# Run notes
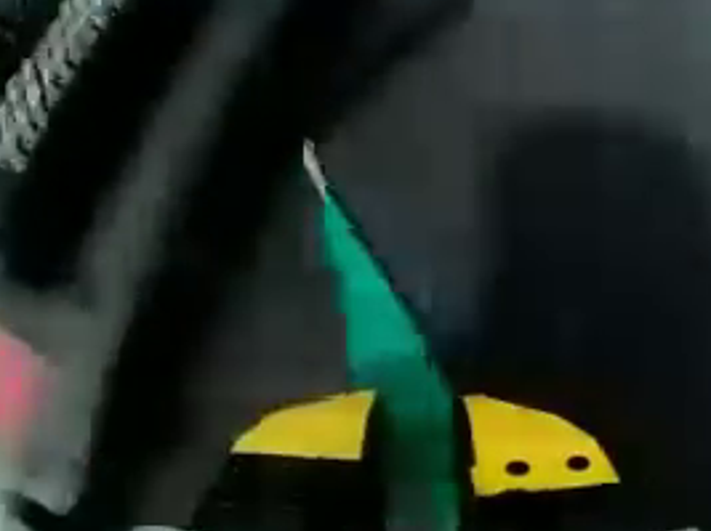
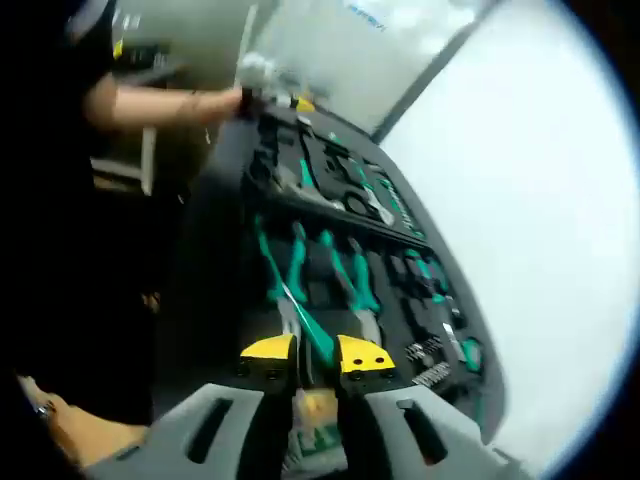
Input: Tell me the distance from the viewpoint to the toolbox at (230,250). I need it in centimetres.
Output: Close to 16.8 centimetres.
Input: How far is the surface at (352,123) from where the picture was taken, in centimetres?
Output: Close to 95.1 centimetres.
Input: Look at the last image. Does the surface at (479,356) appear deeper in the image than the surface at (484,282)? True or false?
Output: False
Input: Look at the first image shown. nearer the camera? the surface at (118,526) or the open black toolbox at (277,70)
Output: The nearer one is the surface at (118,526).
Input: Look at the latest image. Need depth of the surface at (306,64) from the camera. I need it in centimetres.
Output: About 68.4 centimetres.
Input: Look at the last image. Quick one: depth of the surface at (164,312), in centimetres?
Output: Around 11.9 centimetres.
